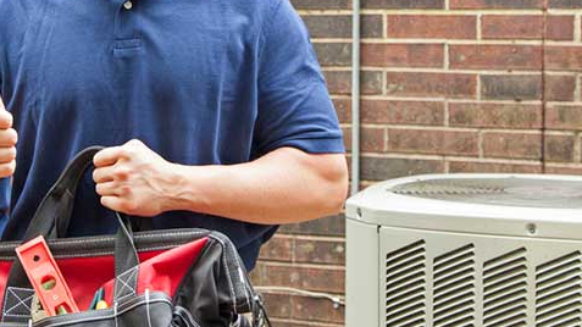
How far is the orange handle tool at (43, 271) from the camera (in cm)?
149.2
